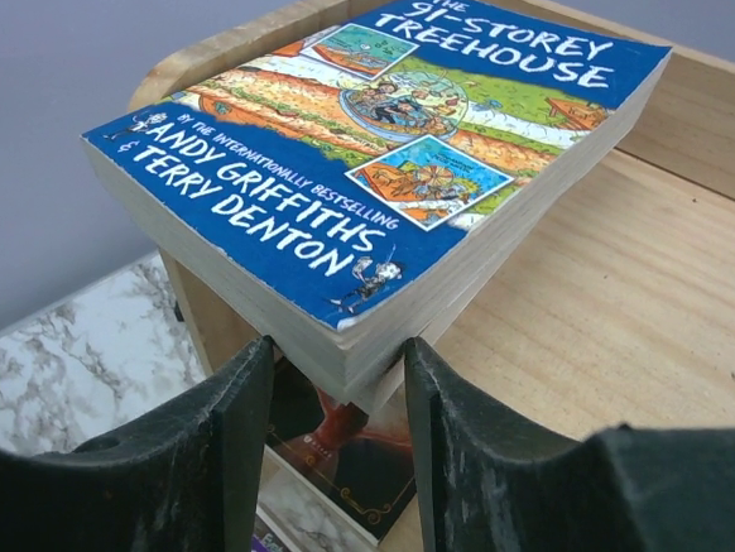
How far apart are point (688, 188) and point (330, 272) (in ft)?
0.69

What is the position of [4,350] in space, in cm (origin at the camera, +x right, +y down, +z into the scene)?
(-47.3, 9.7, 63.0)

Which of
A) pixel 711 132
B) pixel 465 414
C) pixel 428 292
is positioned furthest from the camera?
pixel 711 132

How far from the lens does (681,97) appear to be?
9.16 inches

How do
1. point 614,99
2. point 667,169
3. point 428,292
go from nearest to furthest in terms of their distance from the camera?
point 428,292 → point 614,99 → point 667,169

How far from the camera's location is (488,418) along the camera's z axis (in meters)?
0.08

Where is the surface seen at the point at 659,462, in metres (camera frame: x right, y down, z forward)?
(0.019, 0.012, 0.032)

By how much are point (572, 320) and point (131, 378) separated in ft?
1.91

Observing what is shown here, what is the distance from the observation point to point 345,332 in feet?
0.38

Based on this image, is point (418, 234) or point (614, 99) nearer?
point (418, 234)

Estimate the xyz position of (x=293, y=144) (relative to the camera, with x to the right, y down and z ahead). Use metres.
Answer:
(-0.025, -0.044, 0.167)

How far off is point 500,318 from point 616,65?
0.384 feet

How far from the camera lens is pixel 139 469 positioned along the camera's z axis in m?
0.06

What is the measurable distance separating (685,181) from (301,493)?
478 mm

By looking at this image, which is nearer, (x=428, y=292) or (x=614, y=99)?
(x=428, y=292)

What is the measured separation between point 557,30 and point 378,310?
7.15 inches

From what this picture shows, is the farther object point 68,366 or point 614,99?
point 68,366

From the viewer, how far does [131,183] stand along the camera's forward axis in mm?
156

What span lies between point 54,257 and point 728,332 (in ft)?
2.47

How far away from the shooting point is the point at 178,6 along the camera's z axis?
1.954ft

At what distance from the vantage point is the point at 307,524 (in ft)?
1.73

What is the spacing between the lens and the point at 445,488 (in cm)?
9.0

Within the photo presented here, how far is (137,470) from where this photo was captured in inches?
2.31
